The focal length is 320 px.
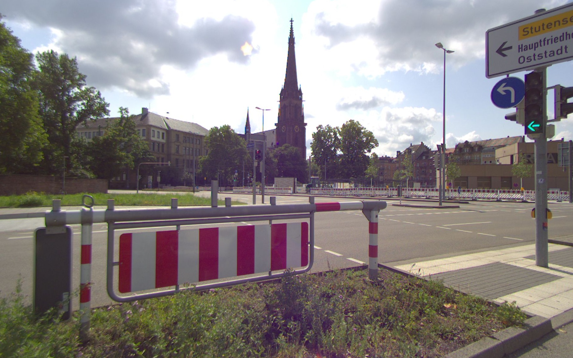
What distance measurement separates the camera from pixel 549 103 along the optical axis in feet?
18.9

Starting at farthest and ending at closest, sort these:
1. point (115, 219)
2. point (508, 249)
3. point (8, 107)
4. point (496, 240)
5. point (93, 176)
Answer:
1. point (93, 176)
2. point (8, 107)
3. point (115, 219)
4. point (496, 240)
5. point (508, 249)

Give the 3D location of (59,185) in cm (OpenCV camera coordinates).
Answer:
(-2818, 74, 3939)

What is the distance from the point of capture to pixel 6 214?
1113 centimetres

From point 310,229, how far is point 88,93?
5838 centimetres

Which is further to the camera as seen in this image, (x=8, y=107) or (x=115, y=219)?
(x=8, y=107)

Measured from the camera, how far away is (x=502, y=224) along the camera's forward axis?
11362 millimetres

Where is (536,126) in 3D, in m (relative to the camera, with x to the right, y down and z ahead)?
(4.50, -0.91, 5.75)

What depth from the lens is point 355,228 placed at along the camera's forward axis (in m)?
9.50

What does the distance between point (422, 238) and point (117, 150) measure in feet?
181

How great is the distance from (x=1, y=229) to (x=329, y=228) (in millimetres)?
8999

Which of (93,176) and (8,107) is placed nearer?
(8,107)

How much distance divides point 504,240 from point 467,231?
4.34ft

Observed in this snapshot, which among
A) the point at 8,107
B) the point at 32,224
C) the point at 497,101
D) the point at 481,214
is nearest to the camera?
the point at 497,101

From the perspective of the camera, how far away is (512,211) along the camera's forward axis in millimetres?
16219

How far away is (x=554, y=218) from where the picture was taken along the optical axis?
13.4 meters

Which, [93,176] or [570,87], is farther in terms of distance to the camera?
[93,176]

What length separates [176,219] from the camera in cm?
1052

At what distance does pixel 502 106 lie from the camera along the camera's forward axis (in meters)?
6.40

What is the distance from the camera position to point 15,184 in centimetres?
3425

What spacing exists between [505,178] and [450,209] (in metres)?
37.6

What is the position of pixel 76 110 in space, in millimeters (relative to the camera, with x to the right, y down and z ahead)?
(-35619, -11133, 53707)

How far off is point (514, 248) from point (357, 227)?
12.7 ft
